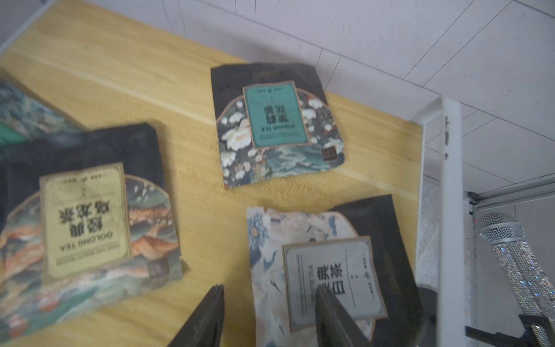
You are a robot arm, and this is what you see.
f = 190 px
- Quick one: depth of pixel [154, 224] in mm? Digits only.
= 104
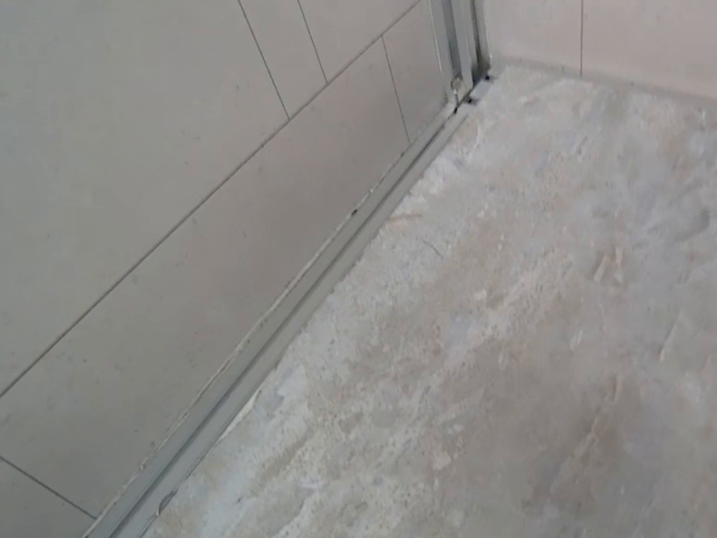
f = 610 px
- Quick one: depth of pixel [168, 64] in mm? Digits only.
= 290
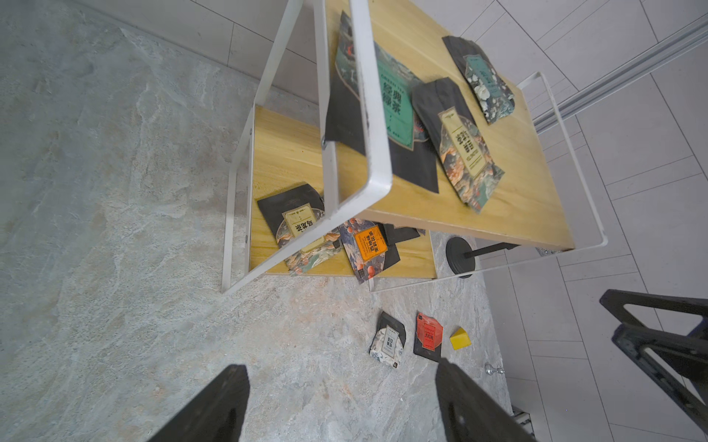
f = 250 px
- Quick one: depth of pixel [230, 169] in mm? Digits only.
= 419
